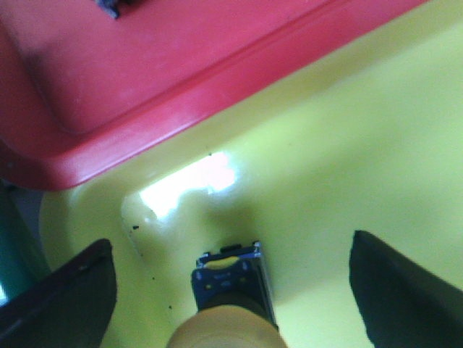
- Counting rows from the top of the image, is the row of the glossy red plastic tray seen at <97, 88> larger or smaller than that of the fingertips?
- Smaller.
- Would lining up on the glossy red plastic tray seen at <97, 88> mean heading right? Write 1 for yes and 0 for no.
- 0
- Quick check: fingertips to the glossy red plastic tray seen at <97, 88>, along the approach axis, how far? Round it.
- 8 cm.
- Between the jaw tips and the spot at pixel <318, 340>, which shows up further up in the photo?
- The jaw tips.
